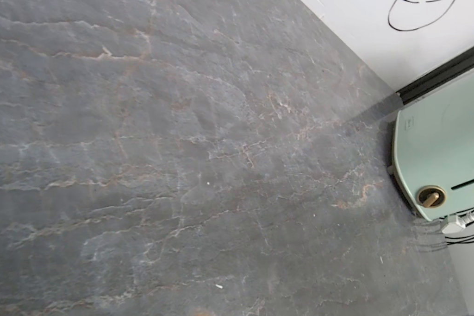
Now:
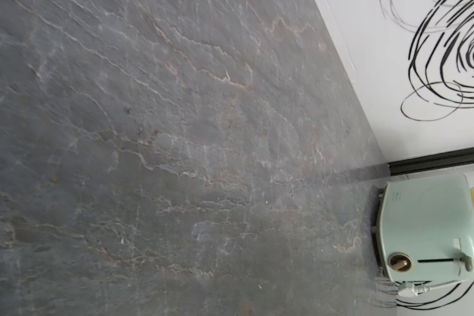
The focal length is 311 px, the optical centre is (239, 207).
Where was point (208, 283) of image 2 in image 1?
[126, 307]
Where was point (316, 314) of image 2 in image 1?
[322, 291]
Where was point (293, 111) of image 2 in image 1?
[230, 67]
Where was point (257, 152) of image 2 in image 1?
[179, 128]
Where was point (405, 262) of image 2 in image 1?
[437, 195]
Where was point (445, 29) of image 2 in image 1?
out of view
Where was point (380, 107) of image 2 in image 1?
[364, 31]
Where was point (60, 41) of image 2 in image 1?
out of view
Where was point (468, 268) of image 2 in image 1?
out of view
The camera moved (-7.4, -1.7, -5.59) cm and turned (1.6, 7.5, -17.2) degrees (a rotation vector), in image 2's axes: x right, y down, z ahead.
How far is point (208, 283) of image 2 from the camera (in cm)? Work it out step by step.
Match in image 1: (126, 307)
Lens distortion: small, but non-square pixels can throw off triangulation
Depth ≈ 21.2 cm
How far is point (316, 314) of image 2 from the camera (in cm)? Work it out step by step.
Match in image 1: (322, 291)
Lens distortion: small, but non-square pixels can throw off triangulation
Depth ≈ 35.5 cm
